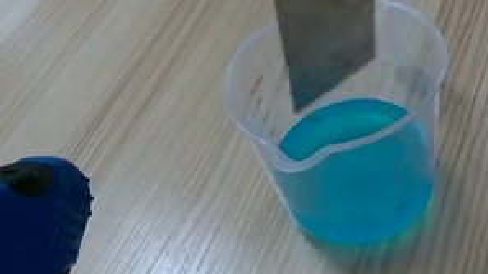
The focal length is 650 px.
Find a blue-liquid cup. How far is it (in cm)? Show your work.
Location: (349, 161)
Opposite edges: (256, 150), (437, 106)
Apparent size = sqrt((437 - 256)^2 + (150 - 106)^2) = 186 px
True size: about 7.3 cm
Distance = focal length * true size / apparent size = 650 * 7.3 / 186 = 25.5 cm
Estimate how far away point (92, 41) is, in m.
0.474
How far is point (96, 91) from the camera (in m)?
0.435
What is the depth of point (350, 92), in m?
0.338
